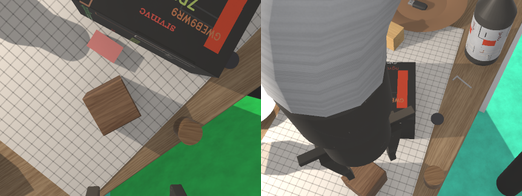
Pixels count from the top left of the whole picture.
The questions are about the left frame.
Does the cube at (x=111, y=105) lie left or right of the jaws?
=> I'd say left.
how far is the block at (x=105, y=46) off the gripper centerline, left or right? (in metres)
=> Just about 0.025 metres left.
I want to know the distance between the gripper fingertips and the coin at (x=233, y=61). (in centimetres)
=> 22.1 centimetres in a straight line.
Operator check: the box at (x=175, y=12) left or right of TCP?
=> Right, judging by the image.
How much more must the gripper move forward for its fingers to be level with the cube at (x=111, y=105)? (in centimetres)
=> Around 10.3 centimetres forward.
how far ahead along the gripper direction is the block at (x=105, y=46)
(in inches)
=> 5.2 inches.
